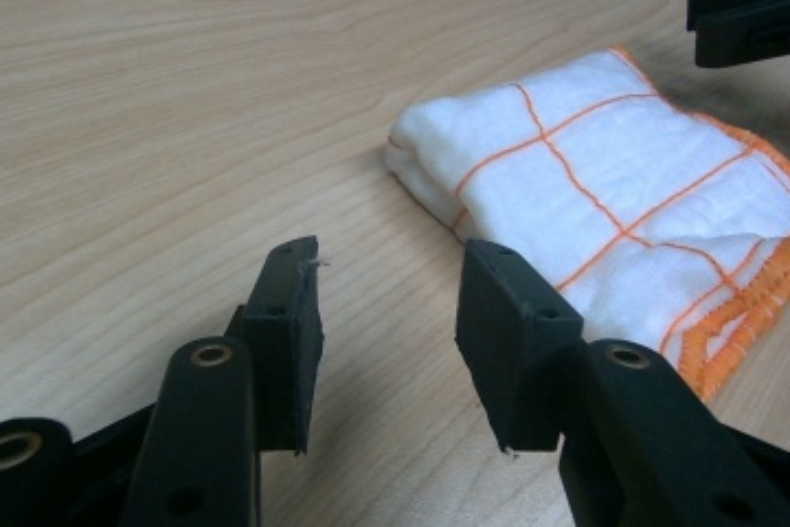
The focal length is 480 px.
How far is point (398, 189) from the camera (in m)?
0.175
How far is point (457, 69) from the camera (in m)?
0.230
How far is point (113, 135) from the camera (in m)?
0.162
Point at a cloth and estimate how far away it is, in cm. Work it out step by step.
Location: (641, 198)
Edge pixels: (488, 88), (773, 318)
Span in the image = √((773 − 488)² + (318 − 88)²) = 366 px
Actual span ≈ 12.7 cm
Depth = focal length × actual span ÷ span in the image = 480 × 12.7 ÷ 366 = 16.7 cm
